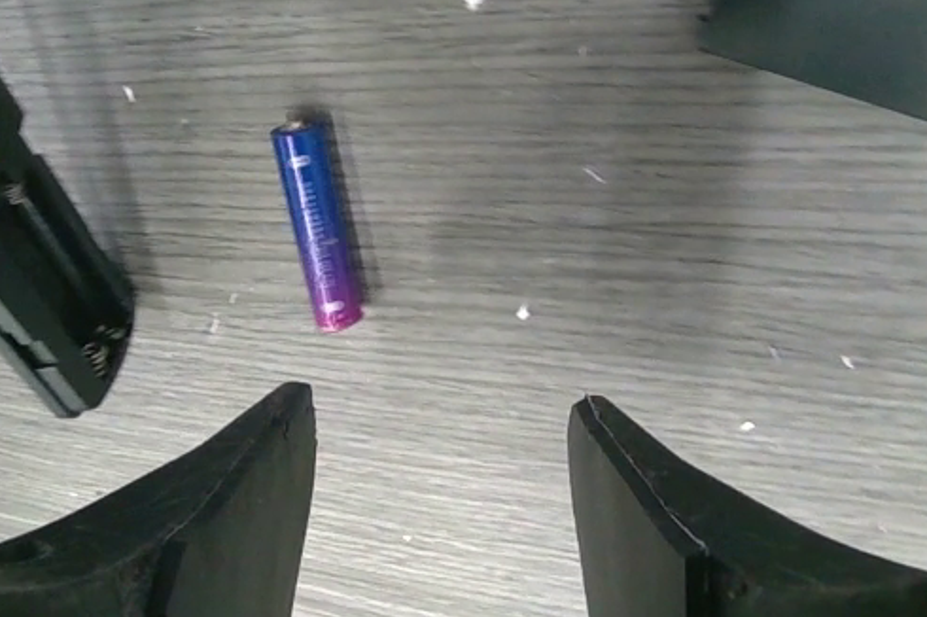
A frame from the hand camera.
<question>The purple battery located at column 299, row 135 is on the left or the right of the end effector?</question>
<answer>Left</answer>
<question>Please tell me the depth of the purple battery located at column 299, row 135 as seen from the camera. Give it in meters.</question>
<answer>0.157 meters</answer>
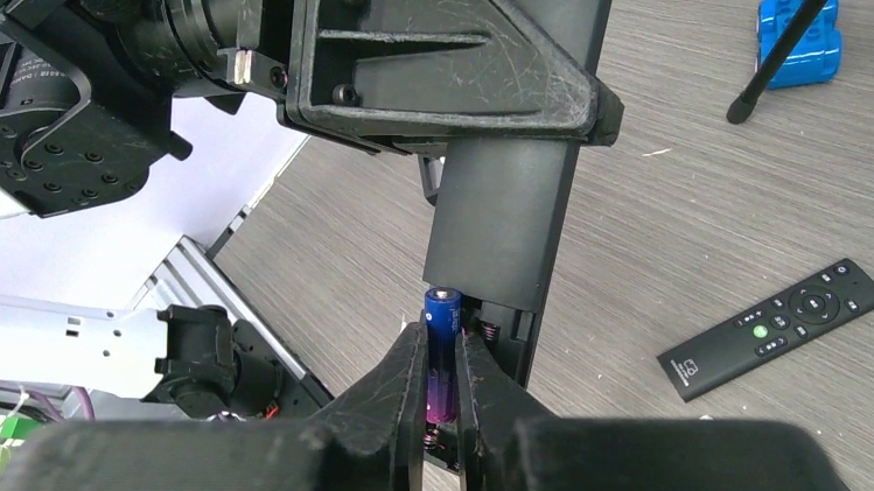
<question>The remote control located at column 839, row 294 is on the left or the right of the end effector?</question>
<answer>Right</answer>
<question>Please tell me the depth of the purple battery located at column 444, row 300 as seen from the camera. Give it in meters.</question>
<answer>0.136 meters</answer>
